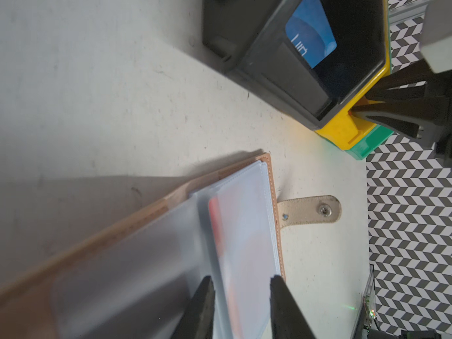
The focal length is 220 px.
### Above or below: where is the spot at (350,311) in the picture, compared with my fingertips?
The spot at (350,311) appears below the fingertips in the picture.

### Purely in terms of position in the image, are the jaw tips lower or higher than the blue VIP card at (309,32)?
The jaw tips are lower in the image.

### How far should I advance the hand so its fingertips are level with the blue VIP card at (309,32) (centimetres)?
About 9.2 cm along the axis.

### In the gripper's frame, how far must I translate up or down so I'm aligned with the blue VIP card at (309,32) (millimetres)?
Go 91 mm up.

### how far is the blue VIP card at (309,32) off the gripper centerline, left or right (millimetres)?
About 48 mm to the right, I think.

